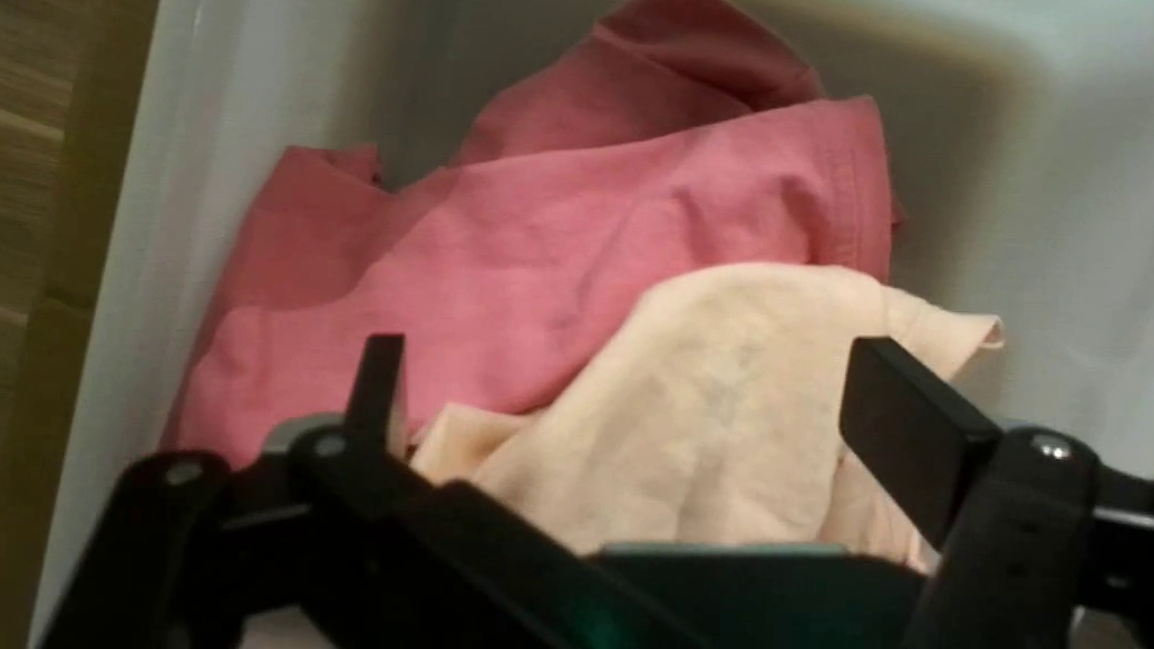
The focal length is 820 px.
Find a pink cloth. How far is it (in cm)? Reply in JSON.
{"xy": [666, 160], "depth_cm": 24.2}
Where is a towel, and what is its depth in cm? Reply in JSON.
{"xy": [686, 449], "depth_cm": 20.9}
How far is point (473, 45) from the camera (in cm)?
30.1
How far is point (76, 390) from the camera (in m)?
0.37
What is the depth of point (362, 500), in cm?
10.1
